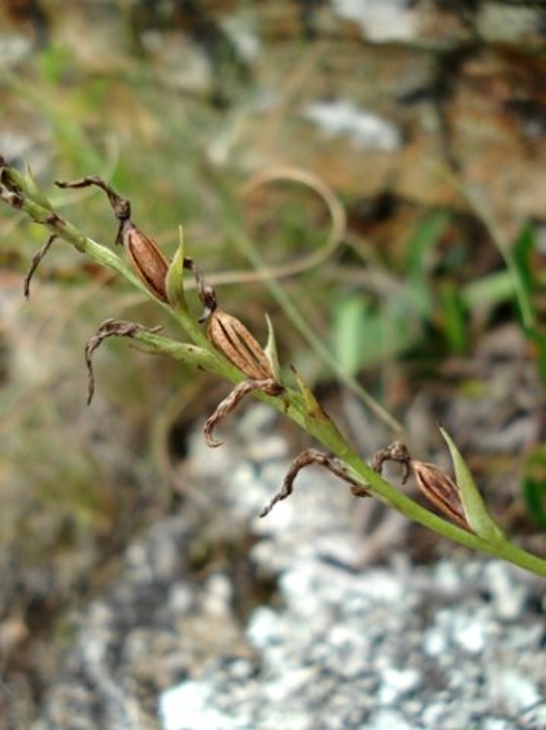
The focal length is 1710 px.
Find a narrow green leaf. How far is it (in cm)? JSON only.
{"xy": [472, 498], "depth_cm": 17.0}
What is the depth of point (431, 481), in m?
0.173
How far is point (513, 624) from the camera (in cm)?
22.3
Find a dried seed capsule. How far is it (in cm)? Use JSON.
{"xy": [146, 259], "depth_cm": 16.7}
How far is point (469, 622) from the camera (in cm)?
22.6
